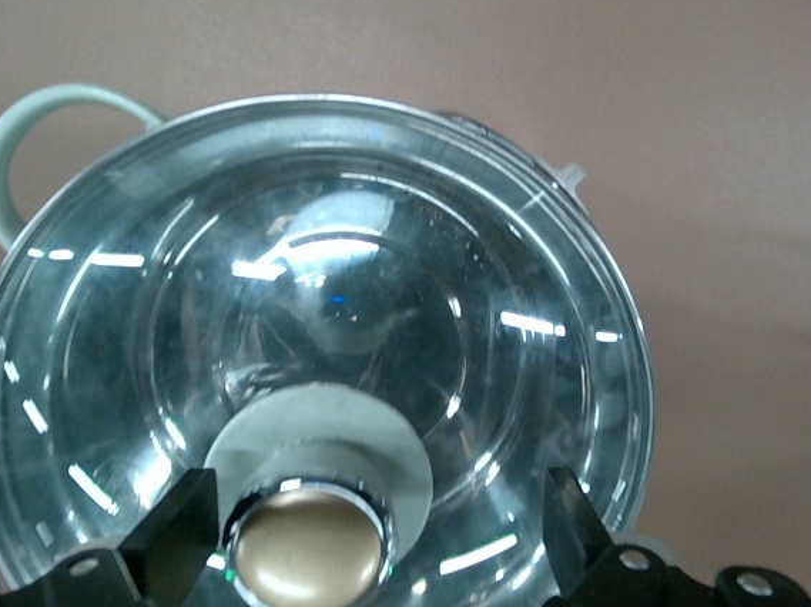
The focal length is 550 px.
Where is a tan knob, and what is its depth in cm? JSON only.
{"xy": [308, 550], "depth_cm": 14.4}
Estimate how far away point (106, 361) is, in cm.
21.8
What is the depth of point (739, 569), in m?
0.10
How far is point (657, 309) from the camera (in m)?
0.35
